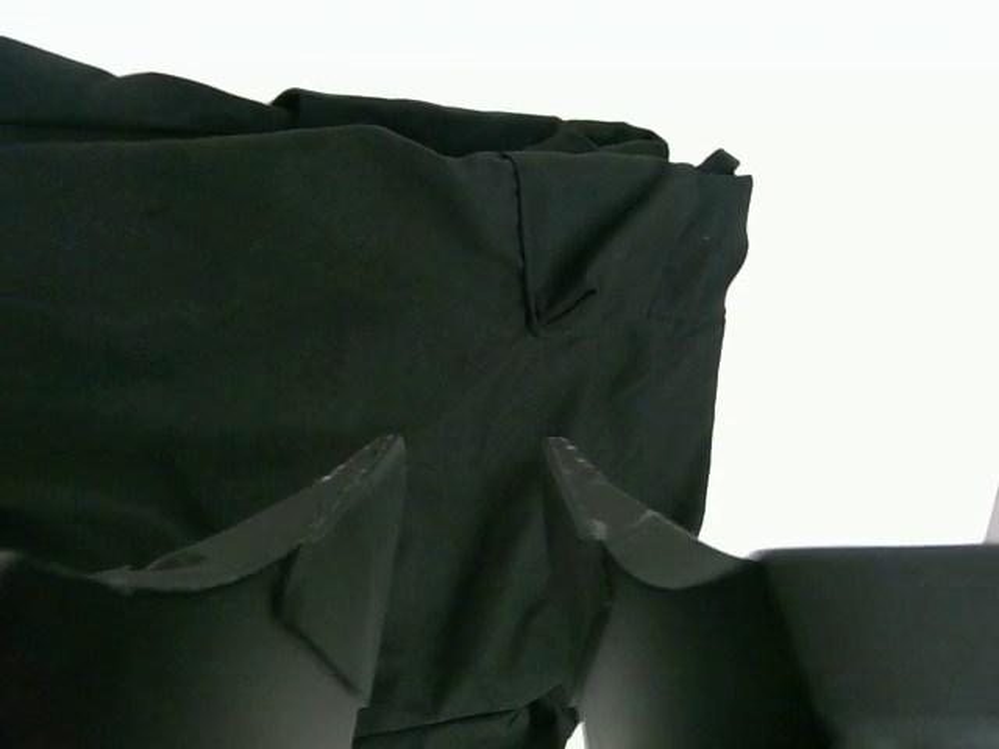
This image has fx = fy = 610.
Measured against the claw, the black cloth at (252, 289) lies left.
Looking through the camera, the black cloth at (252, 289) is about 180 millimetres away.
